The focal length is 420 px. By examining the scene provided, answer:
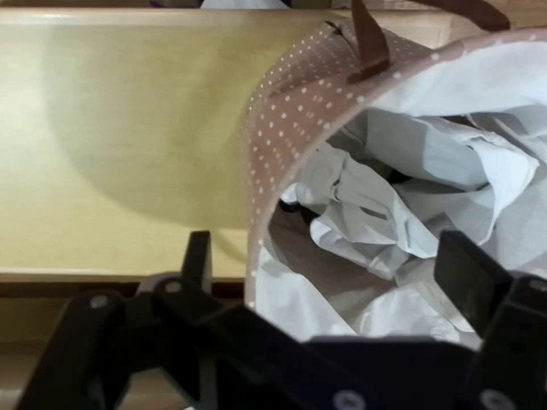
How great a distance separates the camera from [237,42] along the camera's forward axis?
67.5 centimetres

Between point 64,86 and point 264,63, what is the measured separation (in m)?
0.338

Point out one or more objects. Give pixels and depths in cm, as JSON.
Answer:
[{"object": "low wooden table", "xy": [52, 143], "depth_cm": 71.9}]

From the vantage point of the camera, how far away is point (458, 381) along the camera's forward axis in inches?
3.41

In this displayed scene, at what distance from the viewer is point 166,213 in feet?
2.550

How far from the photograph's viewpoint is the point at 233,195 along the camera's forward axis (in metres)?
0.768

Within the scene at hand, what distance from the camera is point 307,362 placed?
0.080 meters

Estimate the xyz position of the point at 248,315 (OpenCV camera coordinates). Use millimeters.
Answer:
(-6, 25, 96)

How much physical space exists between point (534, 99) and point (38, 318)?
1254mm

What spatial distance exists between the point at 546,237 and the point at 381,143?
0.668ft

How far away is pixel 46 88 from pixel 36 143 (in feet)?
0.332

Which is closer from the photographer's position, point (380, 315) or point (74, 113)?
point (380, 315)

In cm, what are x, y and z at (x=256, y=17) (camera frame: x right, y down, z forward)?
(-2.7, -29.7, 66.3)

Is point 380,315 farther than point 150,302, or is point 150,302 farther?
point 380,315

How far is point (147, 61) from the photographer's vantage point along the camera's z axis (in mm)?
680

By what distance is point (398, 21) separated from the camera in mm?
688

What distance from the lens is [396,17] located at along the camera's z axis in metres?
0.686

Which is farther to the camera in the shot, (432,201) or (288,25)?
(288,25)
